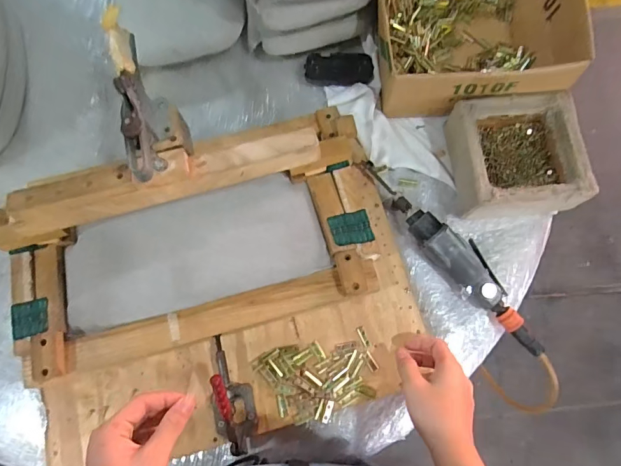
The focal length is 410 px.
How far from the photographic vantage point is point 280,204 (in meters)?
0.582

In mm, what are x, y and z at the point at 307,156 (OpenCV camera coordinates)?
(-4, -104, 557)

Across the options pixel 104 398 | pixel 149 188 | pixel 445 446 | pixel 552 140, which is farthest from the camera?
pixel 552 140

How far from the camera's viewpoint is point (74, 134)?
0.701 m

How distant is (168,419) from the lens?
401 millimetres

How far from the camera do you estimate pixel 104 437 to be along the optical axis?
1.221ft

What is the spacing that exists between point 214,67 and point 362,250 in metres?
0.414

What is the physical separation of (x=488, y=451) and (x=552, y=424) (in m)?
0.201

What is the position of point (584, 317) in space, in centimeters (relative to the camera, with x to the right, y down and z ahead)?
(89.2, 27.5, 134.3)

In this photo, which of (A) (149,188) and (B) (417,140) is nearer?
(A) (149,188)

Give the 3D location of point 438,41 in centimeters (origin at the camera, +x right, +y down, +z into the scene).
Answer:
(22.2, -33.2, 71.4)

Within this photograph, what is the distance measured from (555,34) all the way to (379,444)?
67.9cm

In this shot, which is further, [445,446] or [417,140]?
[417,140]

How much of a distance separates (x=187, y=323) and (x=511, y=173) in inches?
20.92

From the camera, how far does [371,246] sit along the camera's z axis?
572 mm

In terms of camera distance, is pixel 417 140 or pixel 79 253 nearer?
pixel 79 253

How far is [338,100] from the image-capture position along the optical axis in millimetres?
683

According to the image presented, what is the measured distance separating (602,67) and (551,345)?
1.129m

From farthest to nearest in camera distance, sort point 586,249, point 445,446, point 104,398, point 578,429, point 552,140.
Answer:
point 586,249 → point 578,429 → point 552,140 → point 104,398 → point 445,446

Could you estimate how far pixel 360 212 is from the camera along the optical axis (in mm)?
586

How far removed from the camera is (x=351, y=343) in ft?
1.894

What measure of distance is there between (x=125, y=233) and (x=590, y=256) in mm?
1522

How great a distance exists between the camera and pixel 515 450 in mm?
1232
